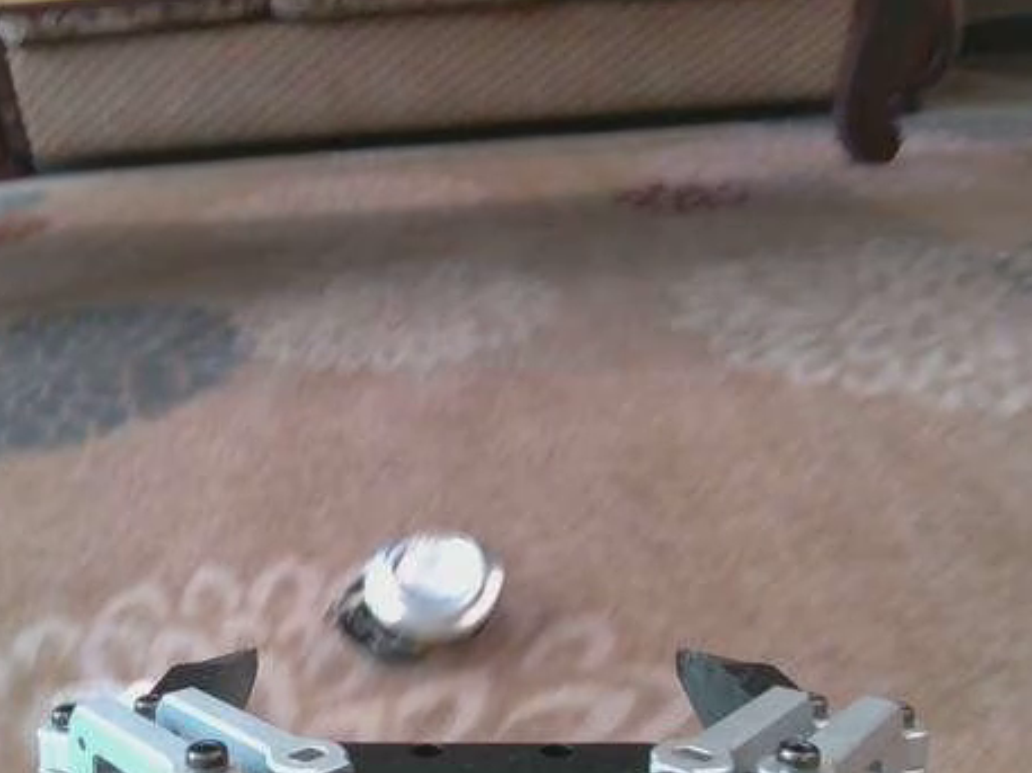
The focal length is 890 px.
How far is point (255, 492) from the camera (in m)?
0.60
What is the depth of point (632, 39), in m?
1.67
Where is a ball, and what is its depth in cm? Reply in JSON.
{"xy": [424, 589], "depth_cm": 42.4}
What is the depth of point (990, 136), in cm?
148.0
